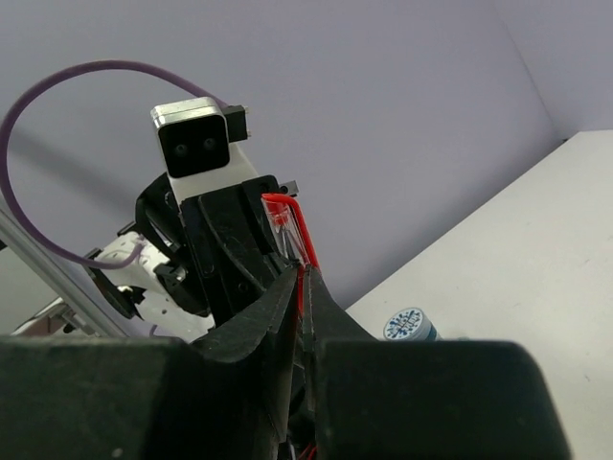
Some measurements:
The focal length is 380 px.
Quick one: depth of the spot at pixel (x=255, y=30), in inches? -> 27.3
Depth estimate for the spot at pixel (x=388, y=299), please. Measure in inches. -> 28.3
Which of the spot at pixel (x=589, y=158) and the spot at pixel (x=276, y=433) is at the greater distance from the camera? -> spot at pixel (x=589, y=158)
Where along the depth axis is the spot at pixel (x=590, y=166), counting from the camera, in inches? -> 26.4
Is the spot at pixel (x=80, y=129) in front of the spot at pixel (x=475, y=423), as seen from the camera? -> no
